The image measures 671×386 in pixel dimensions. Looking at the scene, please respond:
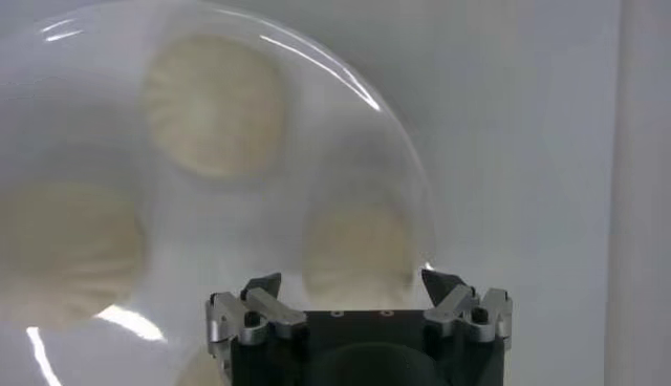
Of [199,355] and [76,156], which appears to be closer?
[76,156]

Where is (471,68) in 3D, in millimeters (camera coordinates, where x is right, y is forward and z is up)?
(105, 271, 103)

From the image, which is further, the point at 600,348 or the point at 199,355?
the point at 600,348

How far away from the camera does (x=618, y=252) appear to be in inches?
12.43

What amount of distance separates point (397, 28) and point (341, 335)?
218 millimetres

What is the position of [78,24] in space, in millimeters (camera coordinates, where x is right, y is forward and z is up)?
(-140, 184, 94)

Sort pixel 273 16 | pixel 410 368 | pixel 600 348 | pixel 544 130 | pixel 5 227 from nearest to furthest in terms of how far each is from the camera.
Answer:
pixel 410 368, pixel 5 227, pixel 273 16, pixel 544 130, pixel 600 348

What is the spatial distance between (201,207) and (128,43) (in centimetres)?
10.2

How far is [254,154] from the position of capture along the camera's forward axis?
0.225m

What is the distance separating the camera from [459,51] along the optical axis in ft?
0.881

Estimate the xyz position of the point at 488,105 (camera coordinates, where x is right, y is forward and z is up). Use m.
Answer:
(0.120, 0.276, 0.076)

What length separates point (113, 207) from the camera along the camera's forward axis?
8.07 inches

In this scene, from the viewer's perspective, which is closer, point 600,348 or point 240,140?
point 240,140

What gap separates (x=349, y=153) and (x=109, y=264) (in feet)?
0.538

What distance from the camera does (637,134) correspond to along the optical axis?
0.306 metres

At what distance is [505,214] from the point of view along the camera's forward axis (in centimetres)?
28.3

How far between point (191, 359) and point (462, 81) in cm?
27.8

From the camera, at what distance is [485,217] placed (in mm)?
278

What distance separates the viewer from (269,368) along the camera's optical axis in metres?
0.131

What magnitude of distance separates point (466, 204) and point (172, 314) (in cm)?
22.4

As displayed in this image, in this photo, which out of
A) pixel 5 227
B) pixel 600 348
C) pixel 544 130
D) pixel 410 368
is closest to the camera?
pixel 410 368

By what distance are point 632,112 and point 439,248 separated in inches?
8.86

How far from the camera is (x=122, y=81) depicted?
7.81 inches
